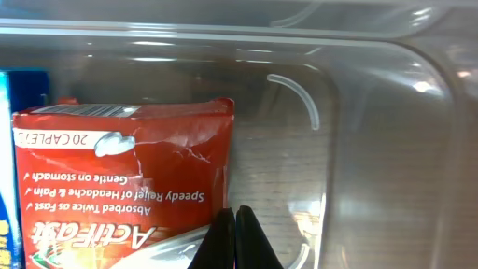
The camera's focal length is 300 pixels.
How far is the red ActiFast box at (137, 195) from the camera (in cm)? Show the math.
Real size ~ 6.5 cm
Endpoints: (20, 199), (226, 193)
Size in pixels = sqrt((226 - 20)**2 + (199 - 193)**2) = 206 px
Depth = focal length * real size / size in pixels = 300 * 6.5 / 206 = 9.5 cm
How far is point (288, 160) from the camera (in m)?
0.14
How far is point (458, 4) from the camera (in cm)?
12.5
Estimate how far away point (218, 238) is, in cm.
7.5
